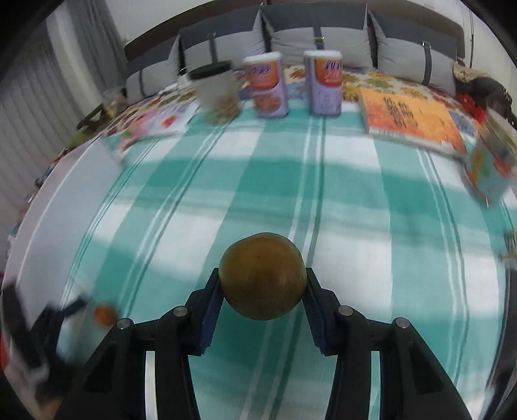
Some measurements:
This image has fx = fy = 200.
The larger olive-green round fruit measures 4.2 centimeters across.
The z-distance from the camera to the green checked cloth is 17.8 centimeters.
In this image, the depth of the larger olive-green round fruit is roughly 8.7 centimeters.
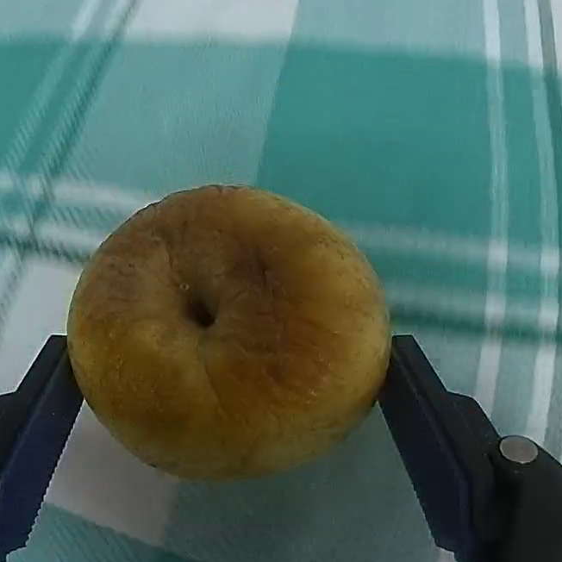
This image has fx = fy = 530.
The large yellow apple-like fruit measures 5.6 centimeters across.
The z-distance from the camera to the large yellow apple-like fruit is 8.9 centimeters.
